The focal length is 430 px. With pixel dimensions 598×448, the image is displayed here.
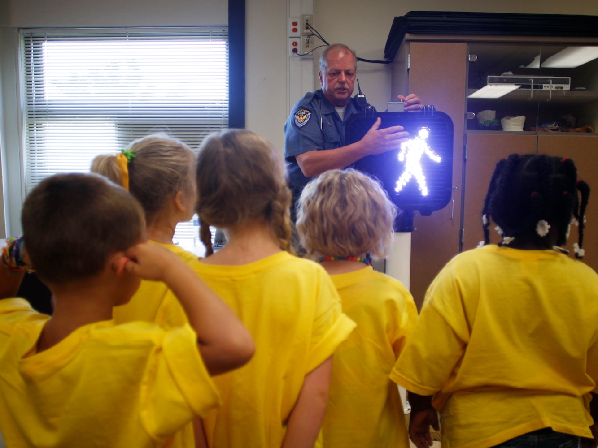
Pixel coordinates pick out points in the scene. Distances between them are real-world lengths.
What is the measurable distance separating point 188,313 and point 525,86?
9.62 ft

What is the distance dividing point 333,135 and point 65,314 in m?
1.45

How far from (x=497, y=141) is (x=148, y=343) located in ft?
8.92

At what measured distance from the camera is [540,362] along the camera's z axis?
3.02ft

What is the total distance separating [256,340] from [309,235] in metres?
0.36

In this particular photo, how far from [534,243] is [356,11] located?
2744mm

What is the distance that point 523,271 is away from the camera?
91cm

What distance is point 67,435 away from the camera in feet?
2.10

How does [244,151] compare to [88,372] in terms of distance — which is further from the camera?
[244,151]

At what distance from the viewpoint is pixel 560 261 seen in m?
0.92

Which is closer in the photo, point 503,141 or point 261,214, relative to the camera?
point 261,214

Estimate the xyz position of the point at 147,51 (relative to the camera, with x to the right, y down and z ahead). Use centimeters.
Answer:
(-118, -135, 334)

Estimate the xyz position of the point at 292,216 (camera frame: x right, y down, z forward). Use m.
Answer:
(-0.03, -0.03, 1.82)

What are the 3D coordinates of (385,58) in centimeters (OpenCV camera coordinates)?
(64, -122, 314)

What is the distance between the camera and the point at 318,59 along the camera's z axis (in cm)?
318

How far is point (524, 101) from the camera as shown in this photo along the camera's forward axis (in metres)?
2.88

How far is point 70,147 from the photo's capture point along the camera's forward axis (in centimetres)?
347

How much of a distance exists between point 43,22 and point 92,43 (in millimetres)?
367

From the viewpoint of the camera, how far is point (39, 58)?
3.38m

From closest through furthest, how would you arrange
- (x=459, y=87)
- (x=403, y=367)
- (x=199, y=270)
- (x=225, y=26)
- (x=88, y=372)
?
1. (x=88, y=372)
2. (x=199, y=270)
3. (x=403, y=367)
4. (x=459, y=87)
5. (x=225, y=26)

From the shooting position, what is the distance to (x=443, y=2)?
10.2 feet

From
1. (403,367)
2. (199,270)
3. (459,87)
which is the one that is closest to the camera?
(199,270)

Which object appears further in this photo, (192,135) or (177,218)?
(192,135)
